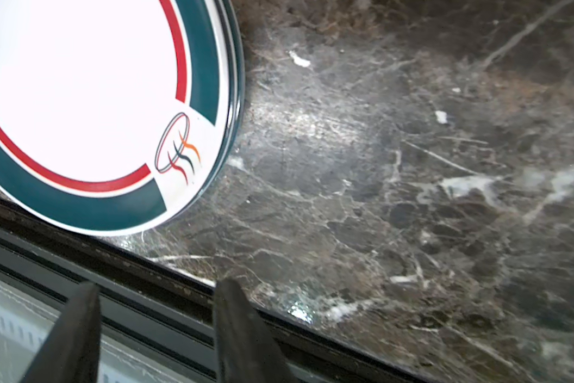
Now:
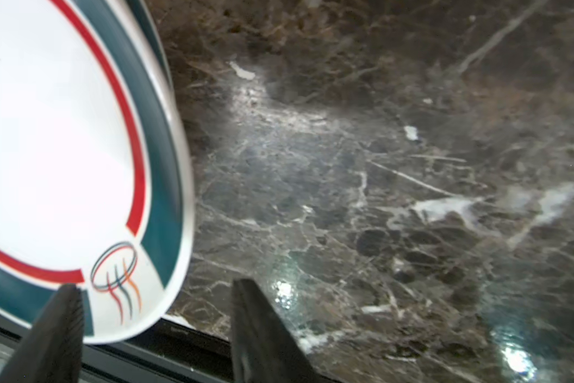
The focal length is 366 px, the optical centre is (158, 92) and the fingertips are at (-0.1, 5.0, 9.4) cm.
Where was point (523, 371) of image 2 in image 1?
[537, 344]
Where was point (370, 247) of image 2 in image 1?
[401, 220]
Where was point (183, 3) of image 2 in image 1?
[254, 1]
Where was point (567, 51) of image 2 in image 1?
out of view
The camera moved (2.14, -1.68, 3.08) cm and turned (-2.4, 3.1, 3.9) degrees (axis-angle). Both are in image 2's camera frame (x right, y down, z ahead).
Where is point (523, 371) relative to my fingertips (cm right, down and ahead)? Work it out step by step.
In image 1: (537, 344)
Lens distortion: small
Without the rotation = (537, 344) rotated by (2.4, -3.1, -3.9) degrees = (504, 286)
Parallax in y = 286 - 371 = -85 px
Pixels from centre = 286 - 92 = 194 px
Depth = (focal length × move down - pixels from centre × move ahead) / parallax = (366 × (-1.68) - 194 × 3.08) / (-85) = (-614.88 - 597.52) / (-85) = -1212.4 / (-85) = 14.3 cm
Right of the camera ≈ 14.4 cm
Down from the camera ≈ 10.3 cm
Offset = (right, down, depth) - fingertips = (14.4, 10.3, 14.3) - (-0.1, 5.0, 9.4) = (14.5, 5.3, 4.9) cm
Between the fingers? no
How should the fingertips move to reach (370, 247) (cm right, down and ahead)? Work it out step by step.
In image 1: (401, 220)
Lens distortion: small
Without the rotation = (401, 220) rotated by (2.4, -3.1, -3.9) degrees = (378, 184)
Parallax in y = 184 - 247 = -63 px
Pixels from centre = 184 - 92 = 92 px
Depth = (focal length × move down - pixels from centre × move ahead) / parallax = (366 × (-1.68) - 92 × 3.08) / (-63) = (-614.88 - 283.36) / (-63) = -898.24 / (-63) = 14.3 cm
Right of the camera ≈ 8.3 cm
Down from the camera ≈ 5.7 cm
Offset = (right, down, depth) - fingertips = (8.3, 5.7, 14.3) - (-0.1, 5.0, 9.4) = (8.4, 0.7, 4.9) cm
Between the fingers? no
